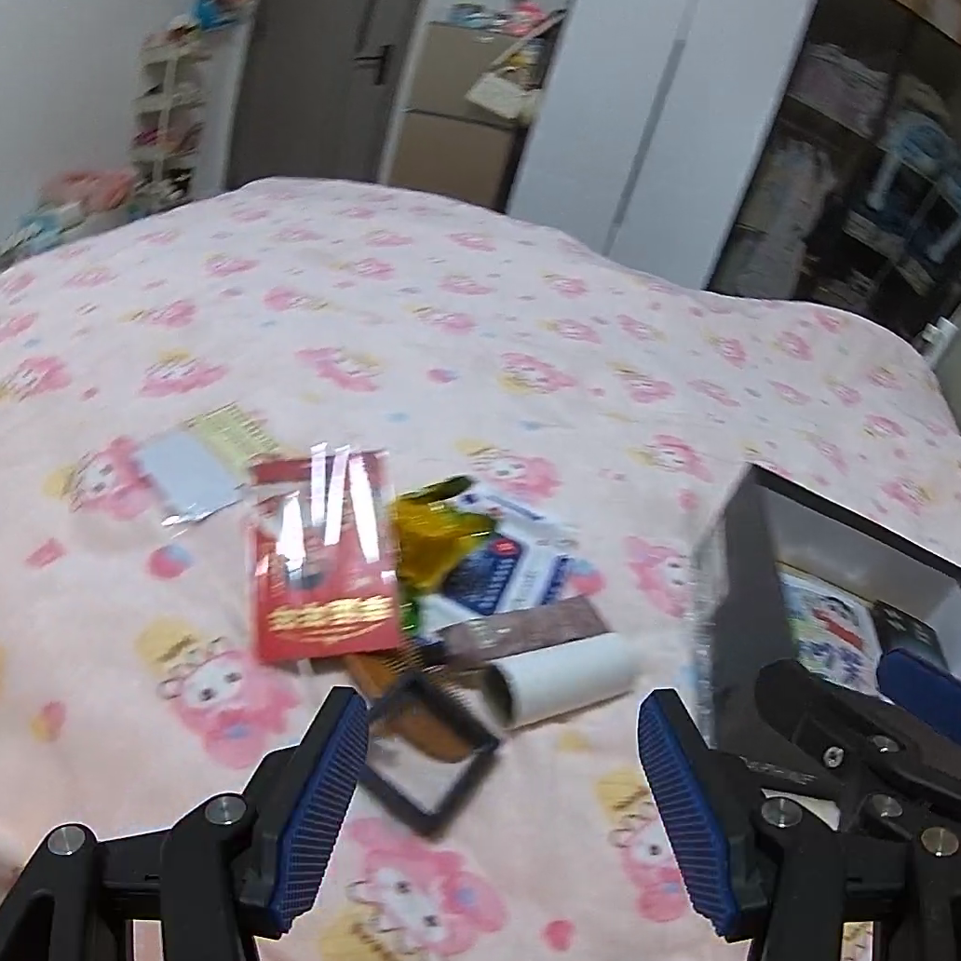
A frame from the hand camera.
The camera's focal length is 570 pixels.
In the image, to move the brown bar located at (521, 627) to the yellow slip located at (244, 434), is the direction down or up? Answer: up
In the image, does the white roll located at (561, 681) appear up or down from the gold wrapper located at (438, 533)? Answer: down
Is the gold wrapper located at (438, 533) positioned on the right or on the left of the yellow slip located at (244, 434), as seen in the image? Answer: right
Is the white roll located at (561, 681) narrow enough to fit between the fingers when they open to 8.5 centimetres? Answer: yes
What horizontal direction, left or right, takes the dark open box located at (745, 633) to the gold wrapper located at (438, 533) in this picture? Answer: left
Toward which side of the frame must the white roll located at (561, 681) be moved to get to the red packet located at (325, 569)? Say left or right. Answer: left
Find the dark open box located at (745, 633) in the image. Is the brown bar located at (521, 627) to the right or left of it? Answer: left
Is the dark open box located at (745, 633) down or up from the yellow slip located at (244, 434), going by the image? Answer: down
